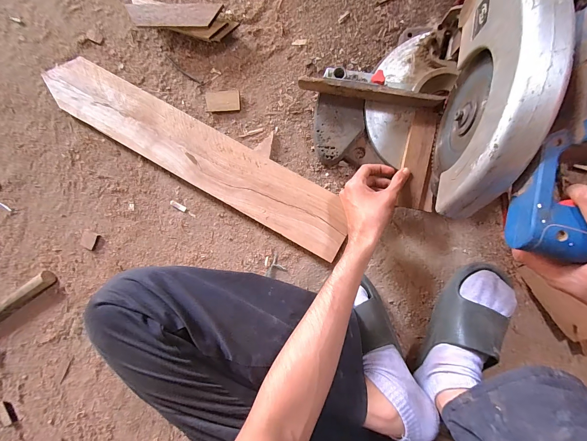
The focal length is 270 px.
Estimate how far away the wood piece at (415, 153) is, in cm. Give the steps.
Edge pixels: (424, 108), (414, 209)
Physical size ≈ 15.8 cm
Size in the image = √((424 − 414)² + (209 − 108)²) = 101 px
Depth = focal length × physical size / size in the image = 270 × 15.8 / 101 = 42.2 cm
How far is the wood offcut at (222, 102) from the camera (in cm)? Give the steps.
Edge pixels: (205, 102), (240, 100)
Physical size ≈ 6.3 cm
Size in the image = √((240 − 205)² + (102 − 100)²) = 35 px
Depth = focal length × physical size / size in the image = 270 × 6.3 / 35 = 48.6 cm
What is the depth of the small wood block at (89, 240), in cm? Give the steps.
Edge pixels: (93, 232), (85, 249)
Physical size ≈ 3.9 cm
Size in the image = √((93 − 85)² + (249 − 232)²) = 19 px
Depth = focal length × physical size / size in the image = 270 × 3.9 / 19 = 55.4 cm
